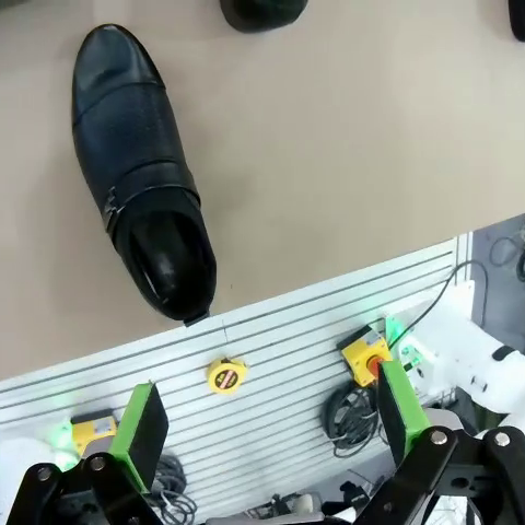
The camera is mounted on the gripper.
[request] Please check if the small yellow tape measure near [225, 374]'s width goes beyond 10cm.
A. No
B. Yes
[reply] A
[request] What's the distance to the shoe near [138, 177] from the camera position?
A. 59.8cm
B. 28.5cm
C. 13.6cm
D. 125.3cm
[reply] B
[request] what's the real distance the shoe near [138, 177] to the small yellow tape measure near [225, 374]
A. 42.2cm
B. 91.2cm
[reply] A
